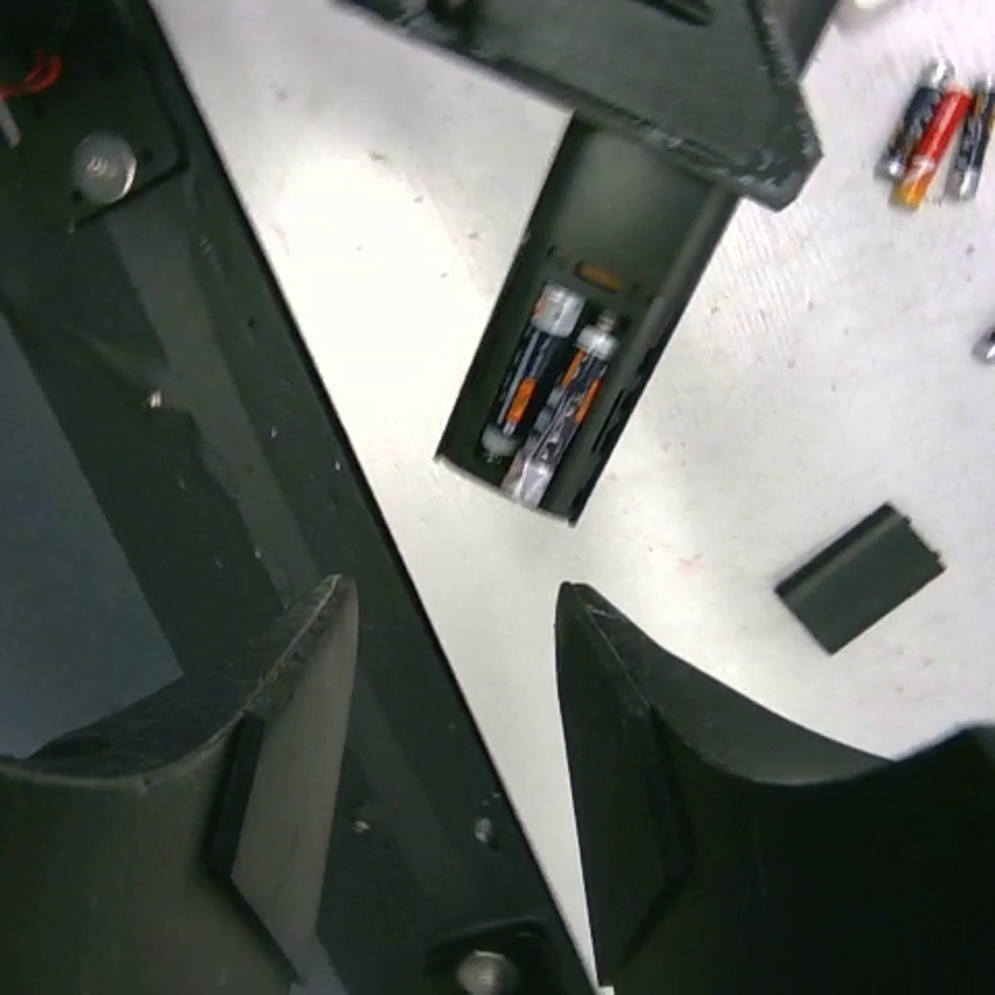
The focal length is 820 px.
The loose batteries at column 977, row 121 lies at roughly 31 cm from the camera.
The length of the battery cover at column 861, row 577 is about 6 cm.
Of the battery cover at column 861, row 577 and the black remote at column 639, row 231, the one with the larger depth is the battery cover.
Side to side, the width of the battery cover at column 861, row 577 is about 4 cm.
